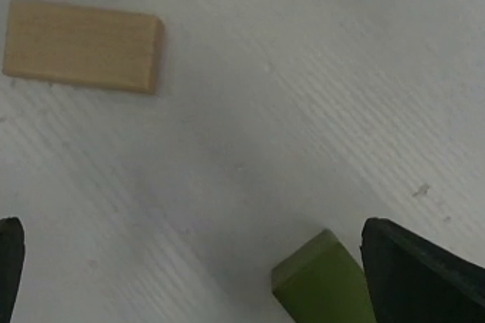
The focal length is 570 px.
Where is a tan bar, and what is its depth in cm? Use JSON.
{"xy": [83, 46], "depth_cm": 21.3}
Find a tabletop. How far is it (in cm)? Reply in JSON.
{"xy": [304, 13], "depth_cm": 21.7}
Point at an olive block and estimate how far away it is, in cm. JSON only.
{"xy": [333, 322], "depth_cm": 19.1}
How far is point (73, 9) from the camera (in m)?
0.213
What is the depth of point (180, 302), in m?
0.227
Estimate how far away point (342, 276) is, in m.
0.191
